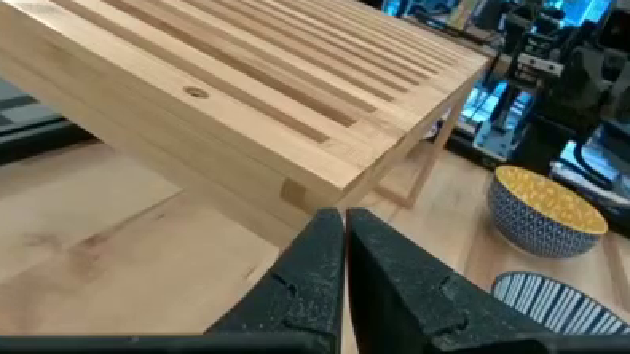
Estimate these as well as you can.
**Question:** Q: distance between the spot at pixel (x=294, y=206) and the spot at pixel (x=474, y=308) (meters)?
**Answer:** About 0.083 m, straight-line.

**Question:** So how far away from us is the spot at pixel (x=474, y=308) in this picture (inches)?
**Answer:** The spot at pixel (x=474, y=308) sits about 2.6 in away.

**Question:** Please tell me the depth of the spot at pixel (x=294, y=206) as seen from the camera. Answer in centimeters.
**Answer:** It's roughly 14.5 cm from the lens.

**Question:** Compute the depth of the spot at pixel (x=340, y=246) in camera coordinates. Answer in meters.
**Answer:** Its depth is about 0.087 m.

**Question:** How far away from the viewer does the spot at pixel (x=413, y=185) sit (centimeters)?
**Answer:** Roughly 53.7 cm.

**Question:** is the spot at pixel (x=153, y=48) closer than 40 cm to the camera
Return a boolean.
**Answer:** true

